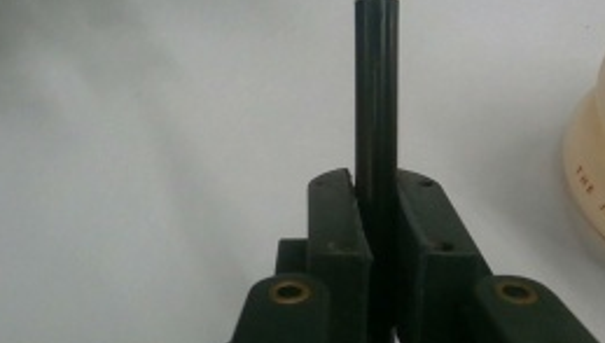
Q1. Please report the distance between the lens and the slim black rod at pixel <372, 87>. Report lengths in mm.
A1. Close to 94 millimetres.

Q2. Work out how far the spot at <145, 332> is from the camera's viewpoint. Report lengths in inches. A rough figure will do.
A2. I'd estimate 7 inches.

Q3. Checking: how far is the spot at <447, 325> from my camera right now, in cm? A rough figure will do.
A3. Around 8 centimetres.

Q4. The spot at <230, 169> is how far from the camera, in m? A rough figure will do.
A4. The depth is 0.22 metres.

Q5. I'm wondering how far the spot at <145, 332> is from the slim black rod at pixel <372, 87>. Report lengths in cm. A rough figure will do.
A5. Just about 13 centimetres.

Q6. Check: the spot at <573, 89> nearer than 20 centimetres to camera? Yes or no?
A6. no

